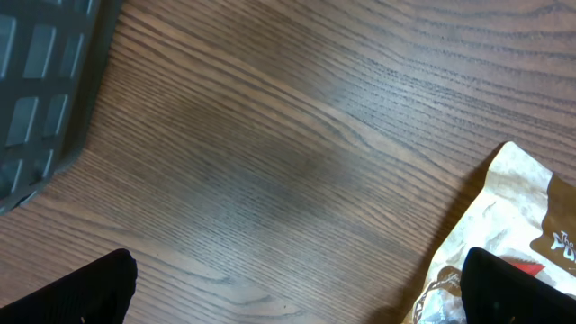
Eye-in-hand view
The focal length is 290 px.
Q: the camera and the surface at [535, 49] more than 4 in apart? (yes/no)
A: yes
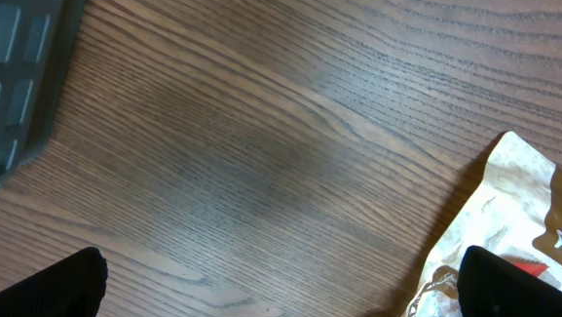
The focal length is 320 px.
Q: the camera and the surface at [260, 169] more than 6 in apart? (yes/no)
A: yes
